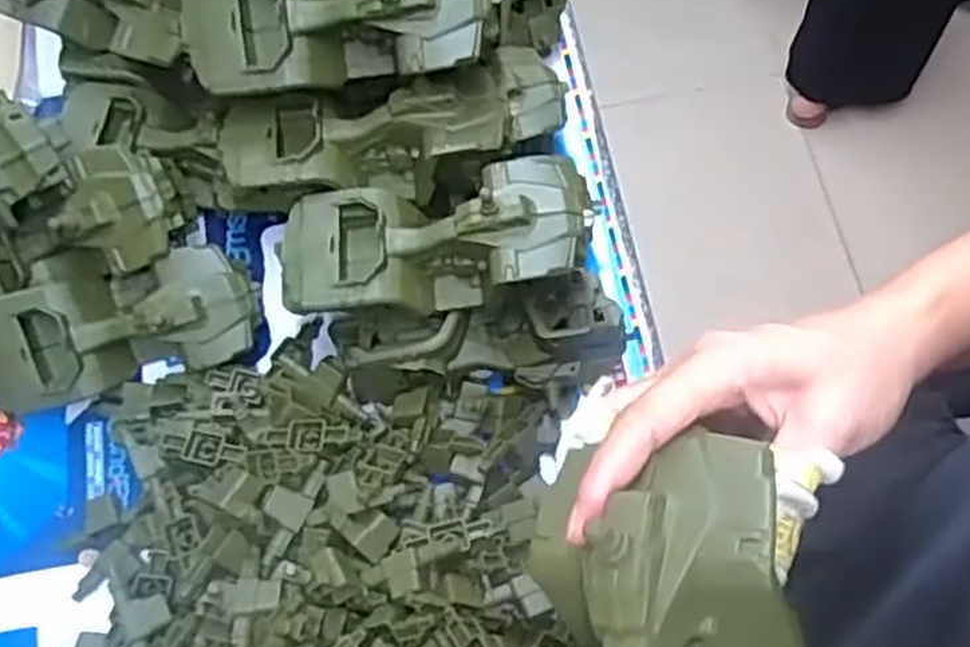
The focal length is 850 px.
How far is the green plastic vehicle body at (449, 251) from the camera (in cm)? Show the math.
Endpoints: (282, 271), (588, 215)
Actual size ≈ 18.5 cm
Apparent size = √((588 − 282)² + (271 − 215)²) = 311 px
Depth = focal length × actual size ÷ apparent size = 850 × 18.5 ÷ 311 = 50.6 cm
